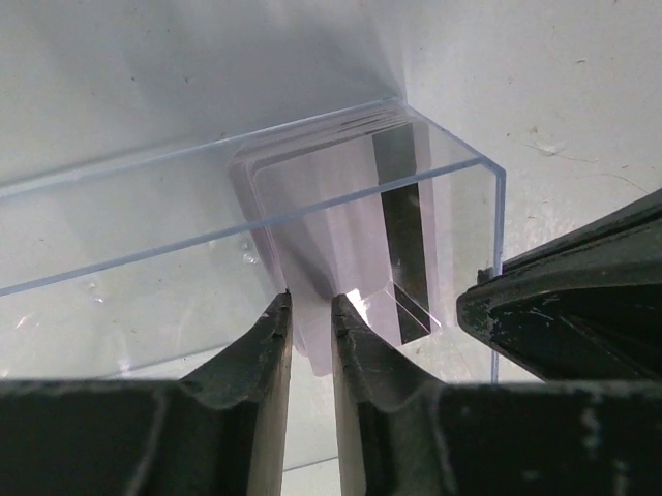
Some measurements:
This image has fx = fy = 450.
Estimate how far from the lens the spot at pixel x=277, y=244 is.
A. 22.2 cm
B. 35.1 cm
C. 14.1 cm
C

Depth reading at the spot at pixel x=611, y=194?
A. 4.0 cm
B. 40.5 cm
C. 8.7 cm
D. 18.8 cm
D

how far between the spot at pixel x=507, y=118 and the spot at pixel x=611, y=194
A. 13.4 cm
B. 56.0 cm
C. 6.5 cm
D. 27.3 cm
C

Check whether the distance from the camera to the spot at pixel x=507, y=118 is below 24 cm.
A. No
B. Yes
B

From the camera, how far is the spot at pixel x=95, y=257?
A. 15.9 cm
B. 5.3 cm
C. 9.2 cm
A

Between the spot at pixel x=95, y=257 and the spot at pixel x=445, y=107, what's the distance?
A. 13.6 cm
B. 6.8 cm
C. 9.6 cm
A

